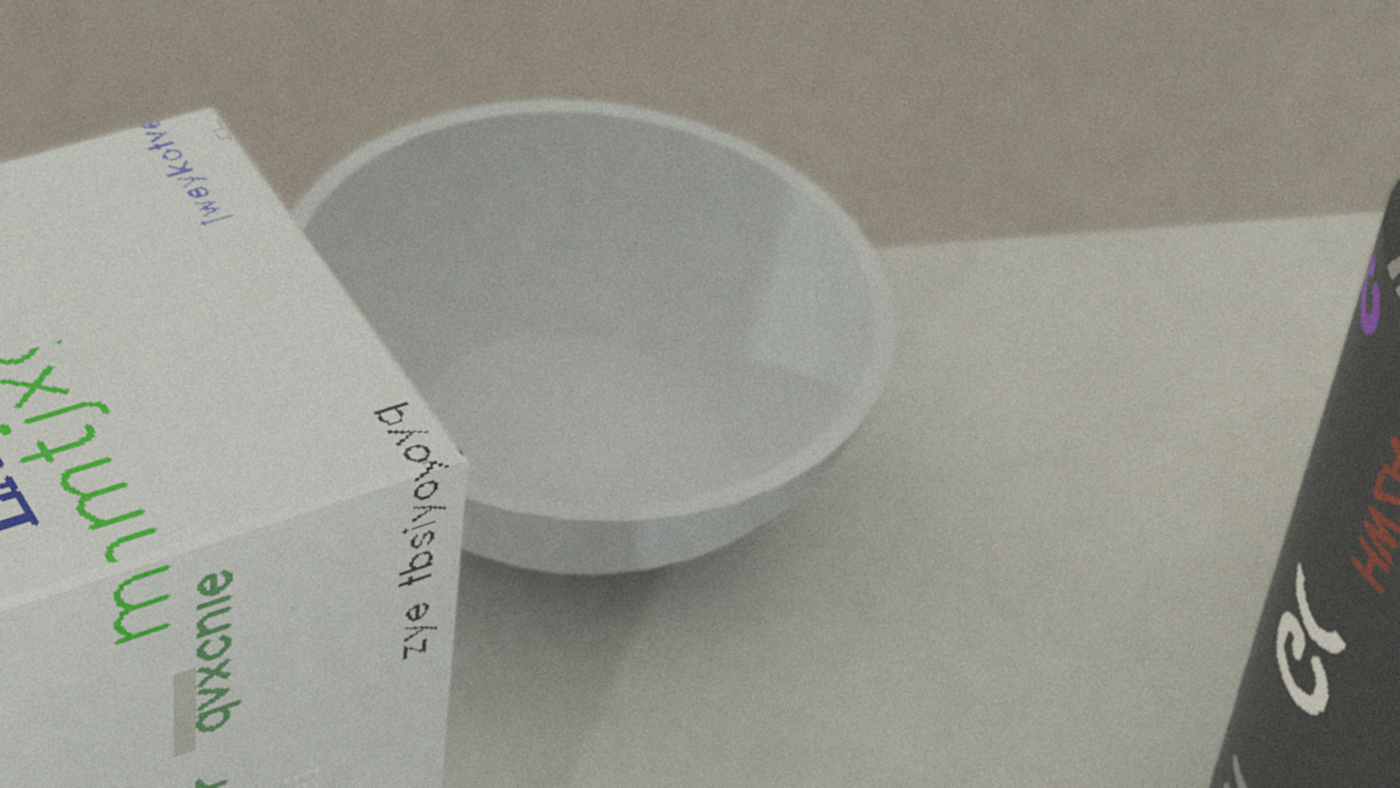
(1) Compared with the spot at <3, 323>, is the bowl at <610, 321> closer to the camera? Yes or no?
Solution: no
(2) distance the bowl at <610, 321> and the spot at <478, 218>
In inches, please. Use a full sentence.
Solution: Going straight from the bowl at <610, 321> to the spot at <478, 218> covers 1.0 in.
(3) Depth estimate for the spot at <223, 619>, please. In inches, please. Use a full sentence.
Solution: The distance from the camera to the spot at <223, 619> is 14.3 in.
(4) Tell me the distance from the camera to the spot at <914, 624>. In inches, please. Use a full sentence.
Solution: Looking through the camera, the spot at <914, 624> is about 20.5 in away.
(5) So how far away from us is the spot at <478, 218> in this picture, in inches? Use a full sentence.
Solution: From the viewpoint of this photo, the spot at <478, 218> is 21.6 in away.
